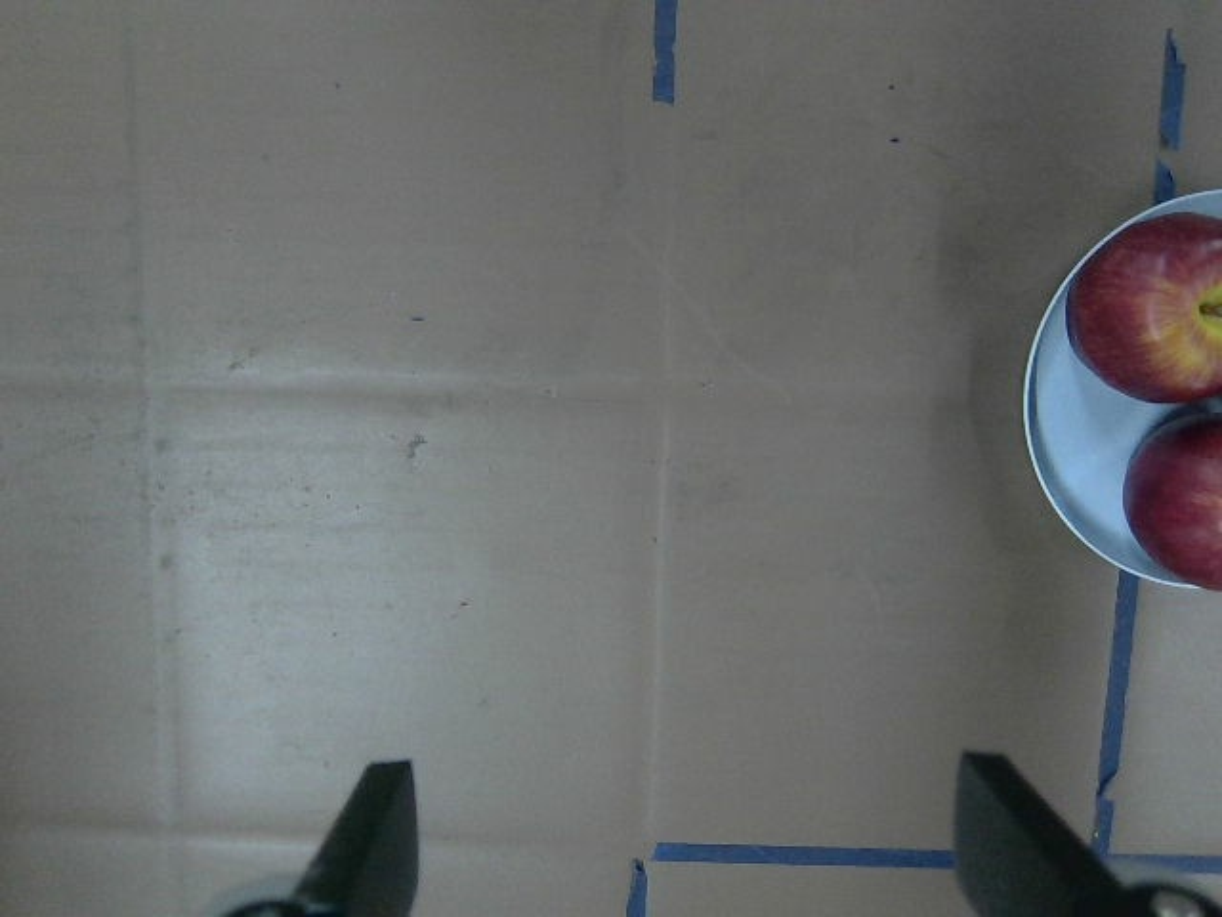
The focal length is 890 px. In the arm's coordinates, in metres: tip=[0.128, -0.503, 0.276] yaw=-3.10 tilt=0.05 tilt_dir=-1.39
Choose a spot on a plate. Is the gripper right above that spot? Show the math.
Plate: pixel (1089, 428)
Going straight down, the gripper lands at: (648, 546)
Gap right in the picture: about 0.207 m
Gap up in the picture: about 0.054 m
Picture right, in the arm's axes = (cos(yaw), sin(yaw)) = (cos(-3.10), sin(-3.10)) = (-0.999, -0.042)
Picture up, in the arm's axes = (-sin(yaw), cos(yaw)) = (0.042, -0.999)
Move = gap right * picture right + gap up * picture up = 0.207 * (-0.999, -0.042) + 0.054 * (0.042, -0.999) = (-0.205, -0.063) m
New position = tip + move = (0.128, -0.503) + (-0.205, -0.063) = (-0.077, -0.566) m
Length of the move = sqrt((-0.205)^2 + (-0.063)^2) = 0.214 m
Lined up (within 0.02 m)? 0.214 >= 0.02, so no
